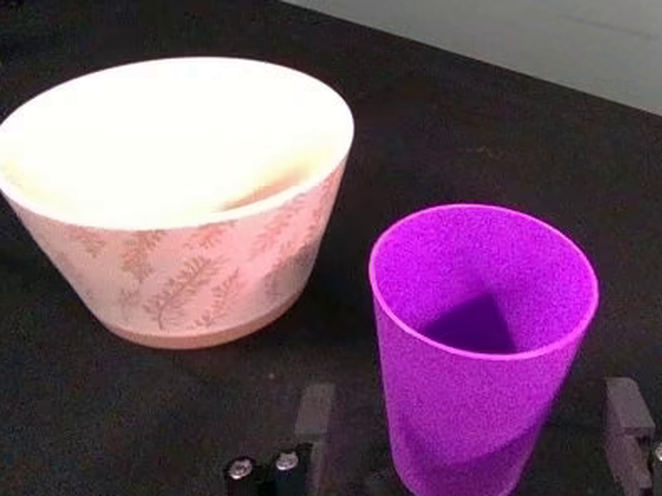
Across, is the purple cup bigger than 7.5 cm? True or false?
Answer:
False.
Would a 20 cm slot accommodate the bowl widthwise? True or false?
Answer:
True.
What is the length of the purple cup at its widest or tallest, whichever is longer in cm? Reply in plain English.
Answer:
Roughly 9.4 cm.
